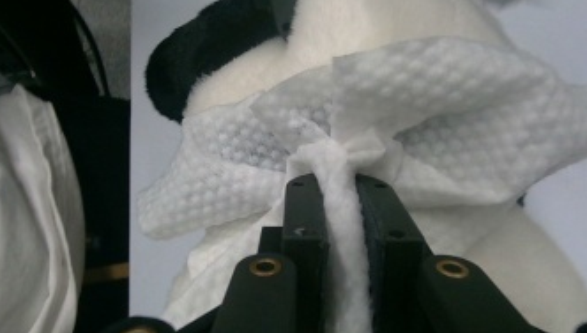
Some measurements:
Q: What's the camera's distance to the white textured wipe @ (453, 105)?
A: roughly 9.6 cm
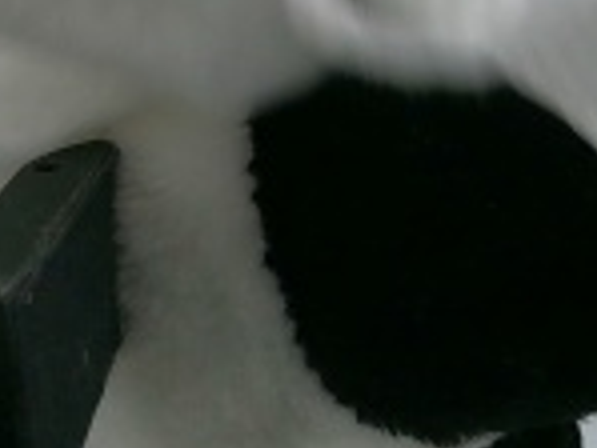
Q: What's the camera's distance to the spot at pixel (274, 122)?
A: roughly 10.3 cm
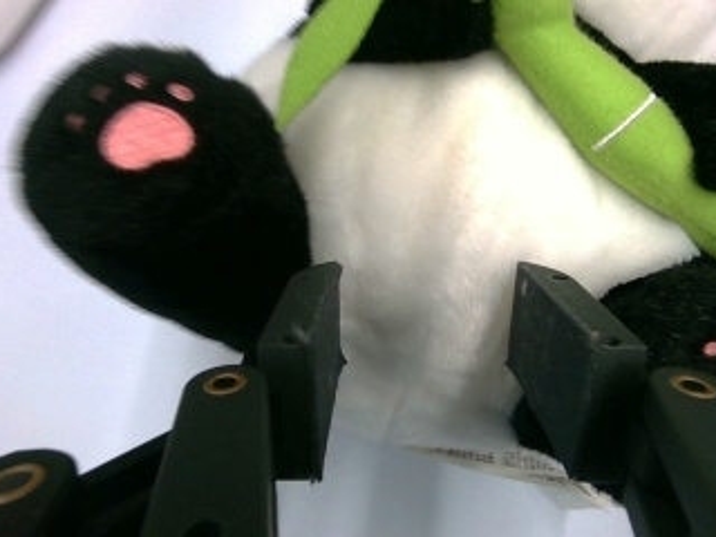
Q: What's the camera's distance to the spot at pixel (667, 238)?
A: roughly 9.7 cm
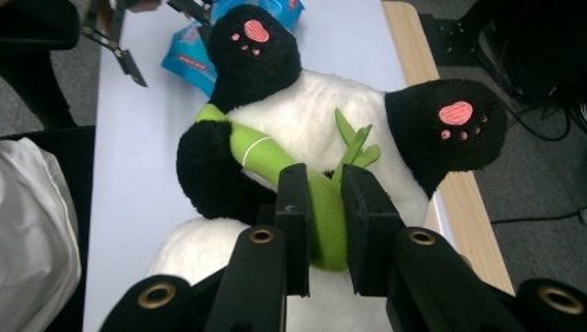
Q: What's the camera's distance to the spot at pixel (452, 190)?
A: roughly 51.0 cm
